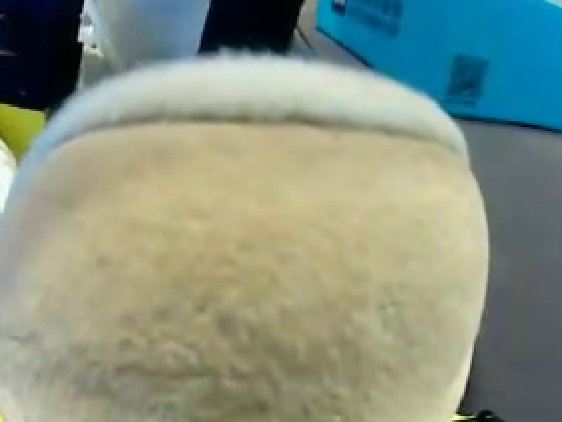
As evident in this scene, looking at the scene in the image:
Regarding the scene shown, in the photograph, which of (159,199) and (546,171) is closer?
(159,199)

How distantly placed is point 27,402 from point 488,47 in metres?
0.42

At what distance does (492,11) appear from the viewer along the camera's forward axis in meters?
0.32

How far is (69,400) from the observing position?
4.6cm

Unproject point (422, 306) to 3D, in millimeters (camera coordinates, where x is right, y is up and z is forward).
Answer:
(19, -12, 53)

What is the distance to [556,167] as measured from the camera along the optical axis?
0.33 metres

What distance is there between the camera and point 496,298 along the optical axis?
18.6 cm

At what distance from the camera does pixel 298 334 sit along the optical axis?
0.05 metres

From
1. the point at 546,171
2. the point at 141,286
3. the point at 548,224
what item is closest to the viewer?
the point at 141,286

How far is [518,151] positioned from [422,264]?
357 millimetres

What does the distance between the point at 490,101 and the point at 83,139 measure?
16.54 inches

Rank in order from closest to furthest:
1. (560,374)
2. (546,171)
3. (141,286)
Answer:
1. (141,286)
2. (560,374)
3. (546,171)

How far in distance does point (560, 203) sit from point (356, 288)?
1.013ft

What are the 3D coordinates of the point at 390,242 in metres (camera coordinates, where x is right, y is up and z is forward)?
(0.014, -0.004, 0.052)

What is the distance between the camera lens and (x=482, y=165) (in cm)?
30.2

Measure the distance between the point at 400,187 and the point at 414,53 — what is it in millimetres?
382

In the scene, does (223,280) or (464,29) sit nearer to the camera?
(223,280)

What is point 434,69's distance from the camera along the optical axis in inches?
14.05

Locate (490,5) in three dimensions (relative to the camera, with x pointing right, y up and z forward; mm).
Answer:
(196, 186, 318)

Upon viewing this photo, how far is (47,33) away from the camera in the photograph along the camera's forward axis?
8.2 cm

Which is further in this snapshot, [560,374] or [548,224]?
[548,224]

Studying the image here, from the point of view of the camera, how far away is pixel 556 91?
0.39m
